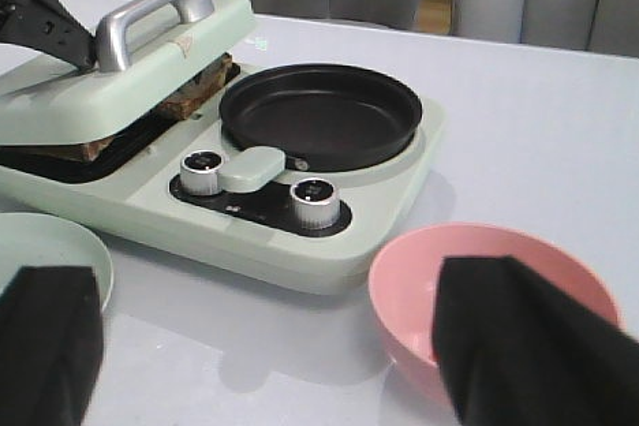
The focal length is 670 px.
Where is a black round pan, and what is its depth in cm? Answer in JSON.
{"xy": [339, 118], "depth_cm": 57.4}
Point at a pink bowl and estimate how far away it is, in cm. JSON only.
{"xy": [406, 268], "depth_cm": 41.7}
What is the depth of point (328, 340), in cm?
42.6
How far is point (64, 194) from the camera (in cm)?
48.9
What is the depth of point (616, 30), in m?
1.201
